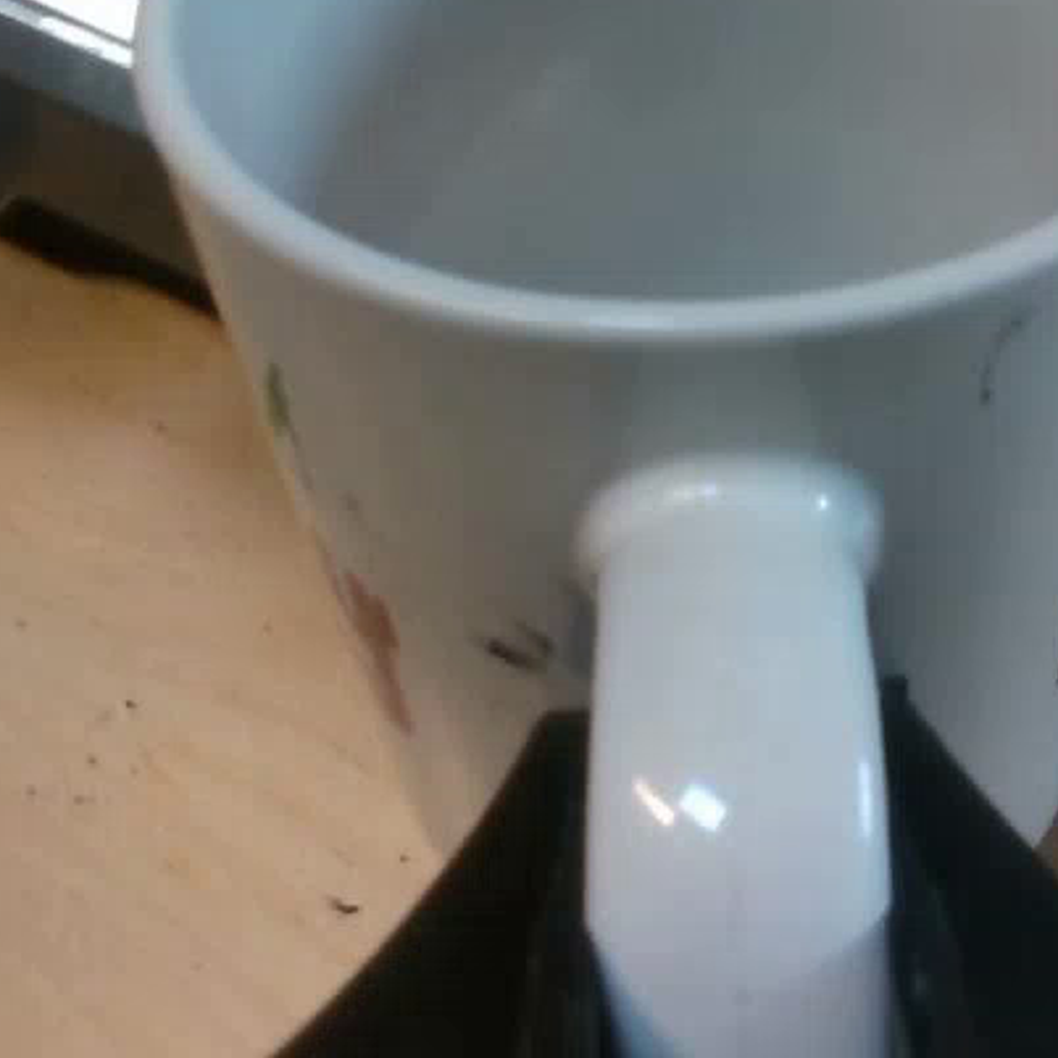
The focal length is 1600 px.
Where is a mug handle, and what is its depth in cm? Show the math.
Pixel: (735, 769)
Opposite edges: (591, 760), (880, 756)
Size in the image = √((880 - 591)² + (760 - 756)²) = 289 px
True size ≈ 1.7 cm
Distance from the camera = focal length × true size / size in the image = 1600 × 1.7 / 289 = 9.4 cm
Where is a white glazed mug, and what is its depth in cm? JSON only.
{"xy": [706, 190], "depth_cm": 18.4}
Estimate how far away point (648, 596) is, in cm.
10.2
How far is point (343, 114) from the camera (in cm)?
15.6
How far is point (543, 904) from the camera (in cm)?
8.4
